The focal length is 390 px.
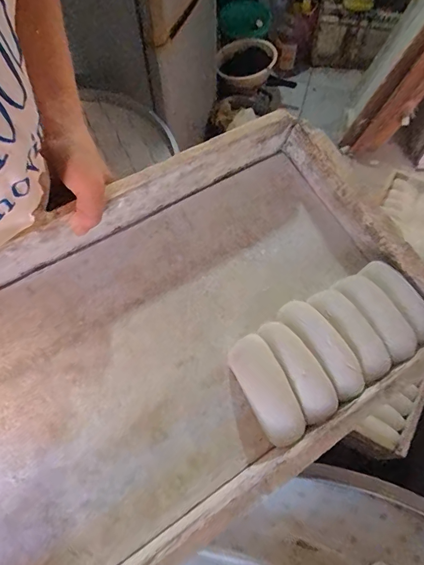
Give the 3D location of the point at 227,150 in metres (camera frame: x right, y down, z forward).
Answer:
(0.016, -0.141, 0.419)

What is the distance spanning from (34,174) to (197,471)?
0.911 feet

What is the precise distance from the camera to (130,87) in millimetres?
1185

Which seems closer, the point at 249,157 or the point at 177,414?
the point at 177,414

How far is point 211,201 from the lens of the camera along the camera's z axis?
44.5 centimetres

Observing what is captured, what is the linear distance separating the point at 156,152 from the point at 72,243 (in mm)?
938

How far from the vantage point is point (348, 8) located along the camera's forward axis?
5.378 ft

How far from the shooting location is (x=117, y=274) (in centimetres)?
40.0

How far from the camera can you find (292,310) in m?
0.387

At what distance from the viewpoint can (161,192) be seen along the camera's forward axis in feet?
1.338

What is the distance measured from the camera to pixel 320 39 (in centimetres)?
179.5

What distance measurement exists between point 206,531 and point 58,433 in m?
0.149

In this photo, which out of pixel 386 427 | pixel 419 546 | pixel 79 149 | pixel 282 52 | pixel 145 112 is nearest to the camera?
pixel 79 149

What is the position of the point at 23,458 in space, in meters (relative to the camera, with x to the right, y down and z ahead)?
(-0.161, 0.150, 0.336)

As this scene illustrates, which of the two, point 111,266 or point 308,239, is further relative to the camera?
point 308,239

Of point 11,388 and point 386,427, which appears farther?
point 386,427

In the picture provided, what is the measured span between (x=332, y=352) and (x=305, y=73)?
200.7 cm

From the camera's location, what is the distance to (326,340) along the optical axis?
0.366 metres

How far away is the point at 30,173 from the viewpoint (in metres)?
0.277

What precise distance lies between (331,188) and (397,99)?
1398 mm

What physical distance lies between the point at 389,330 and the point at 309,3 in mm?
1811

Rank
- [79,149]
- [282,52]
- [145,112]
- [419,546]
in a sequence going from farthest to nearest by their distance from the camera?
[282,52], [145,112], [419,546], [79,149]

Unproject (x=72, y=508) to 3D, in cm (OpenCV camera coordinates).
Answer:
(-11.6, 18.8, 32.8)
